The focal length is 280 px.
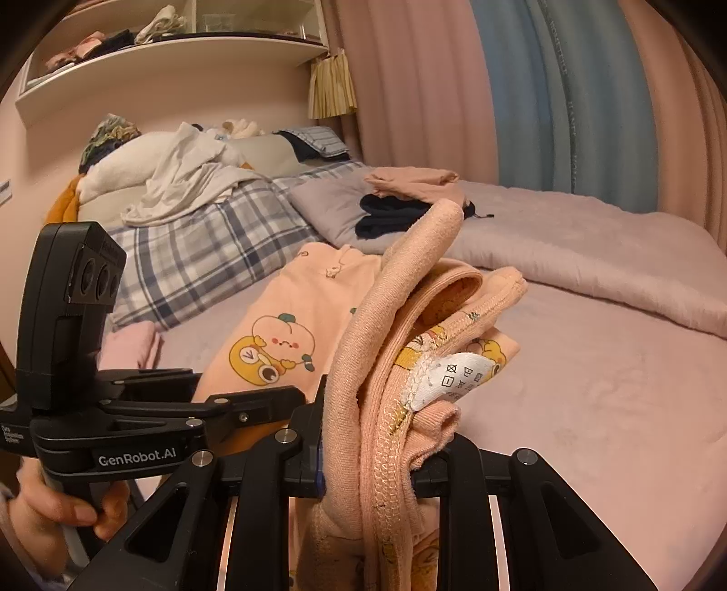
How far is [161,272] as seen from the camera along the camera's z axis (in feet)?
1.36

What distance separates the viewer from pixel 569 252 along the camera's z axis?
13.60 inches

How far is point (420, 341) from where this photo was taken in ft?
0.27

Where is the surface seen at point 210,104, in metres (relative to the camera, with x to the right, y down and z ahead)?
(-0.534, -0.730, 0.665)

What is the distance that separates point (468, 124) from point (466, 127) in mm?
11

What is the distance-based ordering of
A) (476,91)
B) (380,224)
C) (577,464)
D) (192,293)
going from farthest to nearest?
(476,91)
(380,224)
(192,293)
(577,464)

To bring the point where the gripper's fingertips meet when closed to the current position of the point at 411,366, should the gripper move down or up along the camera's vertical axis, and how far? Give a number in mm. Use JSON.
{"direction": "up", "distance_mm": 22}

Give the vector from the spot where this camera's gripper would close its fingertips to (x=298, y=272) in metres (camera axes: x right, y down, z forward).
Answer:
(-0.035, -0.059, 0.013)

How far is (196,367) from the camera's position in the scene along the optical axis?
328 millimetres

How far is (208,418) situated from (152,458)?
2.8 cm

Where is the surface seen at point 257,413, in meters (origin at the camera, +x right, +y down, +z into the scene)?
(-0.042, 0.039, 0.102)

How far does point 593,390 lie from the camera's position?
20.1 centimetres

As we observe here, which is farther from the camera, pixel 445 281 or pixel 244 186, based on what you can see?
pixel 244 186

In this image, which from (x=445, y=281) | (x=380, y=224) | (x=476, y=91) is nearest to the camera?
(x=445, y=281)

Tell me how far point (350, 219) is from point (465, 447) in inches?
23.54

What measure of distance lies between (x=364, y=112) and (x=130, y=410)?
46.60 inches

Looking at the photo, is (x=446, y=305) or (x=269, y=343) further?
(x=269, y=343)

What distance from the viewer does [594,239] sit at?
402 mm

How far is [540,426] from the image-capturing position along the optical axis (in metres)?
0.19

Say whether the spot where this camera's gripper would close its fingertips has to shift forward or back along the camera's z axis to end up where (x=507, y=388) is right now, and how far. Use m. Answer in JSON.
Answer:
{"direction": "forward", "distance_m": 0.106}

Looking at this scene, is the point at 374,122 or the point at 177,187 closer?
the point at 177,187

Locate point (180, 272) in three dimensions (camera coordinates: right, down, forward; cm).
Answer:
(-33.6, -7.7, 43.5)

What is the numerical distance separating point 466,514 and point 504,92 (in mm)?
1031

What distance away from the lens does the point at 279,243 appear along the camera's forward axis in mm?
568

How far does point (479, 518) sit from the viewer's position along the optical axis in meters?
0.05

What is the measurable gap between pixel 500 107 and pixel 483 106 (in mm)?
63

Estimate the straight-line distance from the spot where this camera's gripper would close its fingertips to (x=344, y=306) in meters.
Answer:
0.04
